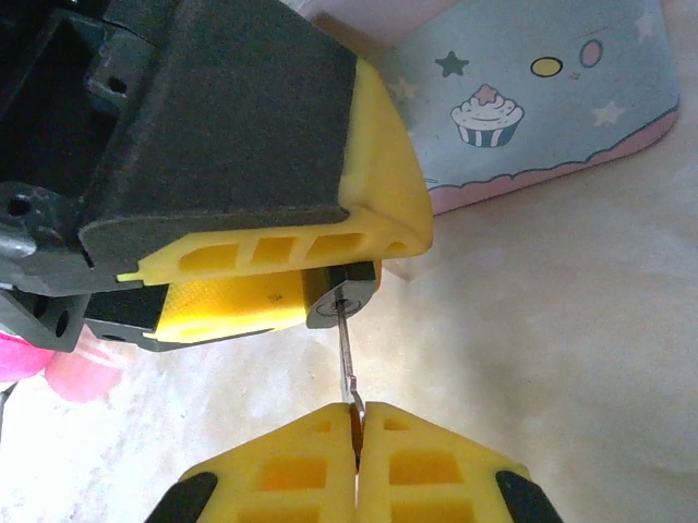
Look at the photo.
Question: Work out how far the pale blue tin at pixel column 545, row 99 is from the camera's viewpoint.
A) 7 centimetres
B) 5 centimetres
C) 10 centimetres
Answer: C)

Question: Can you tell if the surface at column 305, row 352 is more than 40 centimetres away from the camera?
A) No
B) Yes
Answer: A)

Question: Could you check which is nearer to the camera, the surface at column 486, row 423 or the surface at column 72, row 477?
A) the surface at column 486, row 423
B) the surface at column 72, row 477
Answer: A)

